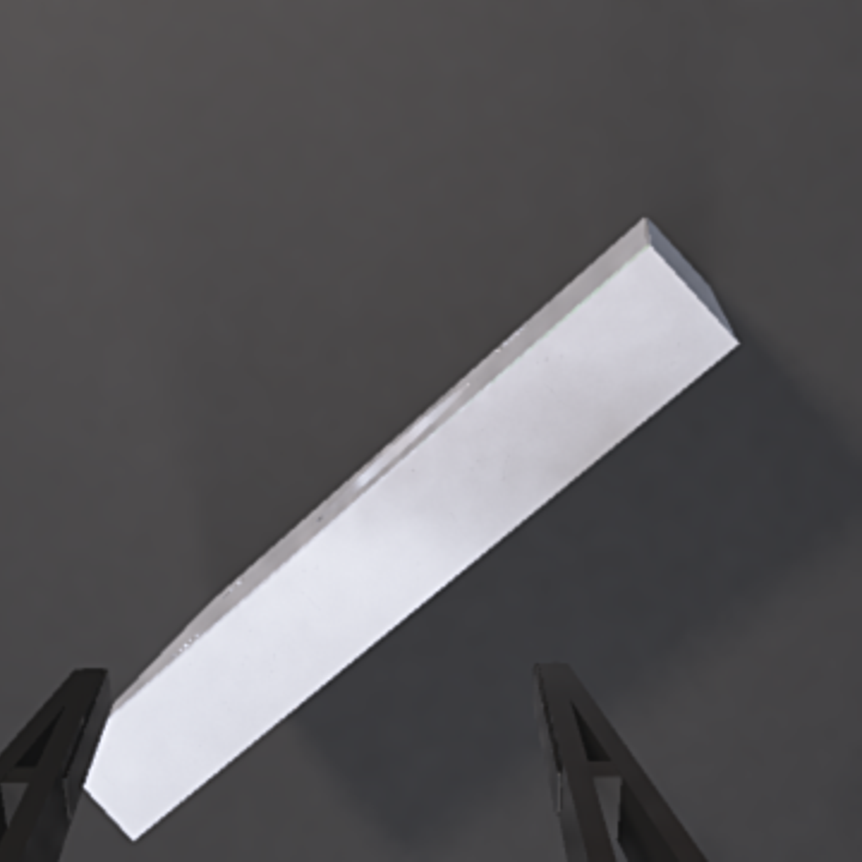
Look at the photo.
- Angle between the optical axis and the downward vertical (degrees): 16
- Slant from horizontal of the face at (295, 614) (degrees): 0
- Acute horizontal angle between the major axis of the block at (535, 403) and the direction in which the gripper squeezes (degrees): 42
